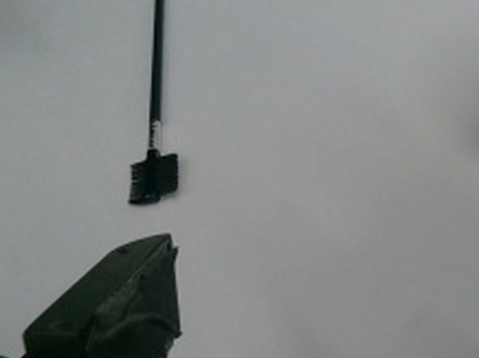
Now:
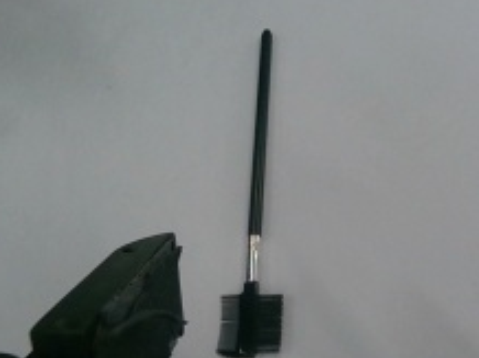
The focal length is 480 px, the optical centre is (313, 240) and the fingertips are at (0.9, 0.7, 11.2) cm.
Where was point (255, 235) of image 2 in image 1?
[155, 121]
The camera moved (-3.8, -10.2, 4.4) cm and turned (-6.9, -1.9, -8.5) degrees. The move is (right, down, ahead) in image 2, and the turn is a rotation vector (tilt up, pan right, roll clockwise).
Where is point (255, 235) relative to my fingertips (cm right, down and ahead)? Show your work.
In image 1: (155, 121)
Lens distortion: small
With the camera's turn undone = (155, 121) rotated by (6.9, 1.9, 8.5) degrees = (191, 37)
Shift in y = 37 - 235 = -198 px
Pixels from centre = 37 - 240 = -203 px
Depth = (focal length × move down - pixels from centre × move ahead) / shift = (480 × (-10.2) - (-203) × 4.4) / (-198) = (-4896 - (-893.2)) / (-198) = -4002.8 / (-198) = 20.2 cm
Right of the camera = (x - centre x) × depth / focal length = (255 - 313) × 20.2 / 480 = -2.4 cm
Down from the camera = (y - centre y) × depth / focal length = (235 - 240) × 20.2 / 480 = -0.2 cm
From the fingertips = (right, down, depth) - fingertips = (-2.4, -0.2, 20.2) - (0.9, 0.7, 11.2) = (-3.3, -0.9, 9.0) cm
Between the fingers? no
